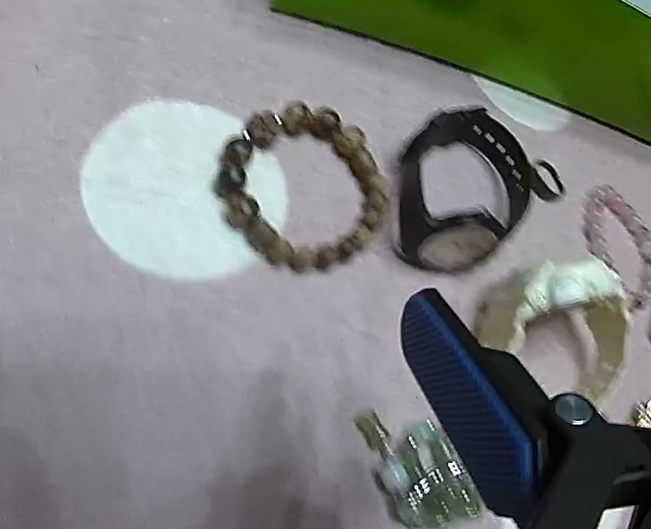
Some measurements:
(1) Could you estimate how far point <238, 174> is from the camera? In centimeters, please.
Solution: 18.3 cm.
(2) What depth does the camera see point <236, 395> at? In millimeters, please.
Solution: 164 mm.
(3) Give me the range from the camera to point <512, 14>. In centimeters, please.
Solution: 21.9 cm.
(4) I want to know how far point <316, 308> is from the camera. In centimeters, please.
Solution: 18.3 cm.
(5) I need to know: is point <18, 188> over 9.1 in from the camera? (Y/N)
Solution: N.
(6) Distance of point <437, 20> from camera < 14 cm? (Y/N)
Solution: N.
